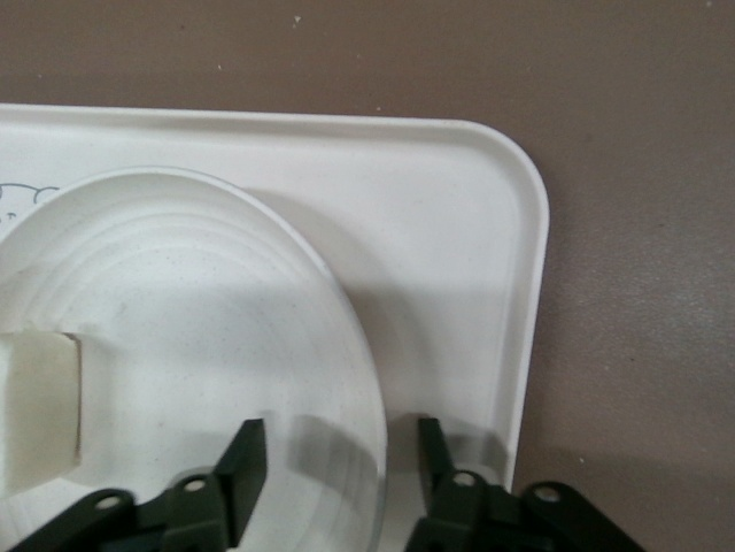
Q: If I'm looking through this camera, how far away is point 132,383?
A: Approx. 18.8 cm
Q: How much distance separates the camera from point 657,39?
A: Approx. 14.9 cm
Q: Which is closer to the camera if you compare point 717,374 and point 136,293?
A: Point 717,374
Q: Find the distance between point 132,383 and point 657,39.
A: Approx. 23.8 cm
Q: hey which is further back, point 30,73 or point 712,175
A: Point 30,73
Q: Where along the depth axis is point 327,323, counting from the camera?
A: Approx. 16.7 cm
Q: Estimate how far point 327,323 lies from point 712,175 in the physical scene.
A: Approx. 13.8 cm
